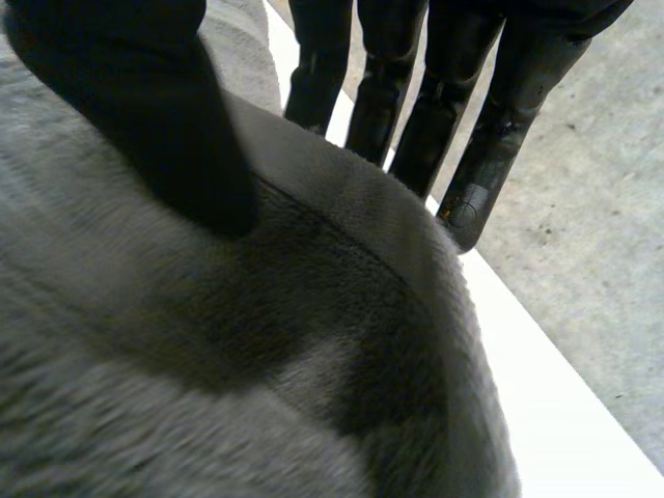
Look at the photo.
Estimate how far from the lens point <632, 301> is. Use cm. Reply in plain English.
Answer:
The distance from the camera to point <632, 301> is 43.3cm.
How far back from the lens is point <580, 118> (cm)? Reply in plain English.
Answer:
From where the picture was taken, point <580, 118> is about 44.3cm away.
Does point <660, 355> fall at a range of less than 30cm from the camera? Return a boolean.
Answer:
False
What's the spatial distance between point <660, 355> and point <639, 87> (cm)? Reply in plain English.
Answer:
The Euclidean distance from point <660, 355> to point <639, 87> measures 27.9cm.
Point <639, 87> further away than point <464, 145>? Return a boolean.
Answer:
False
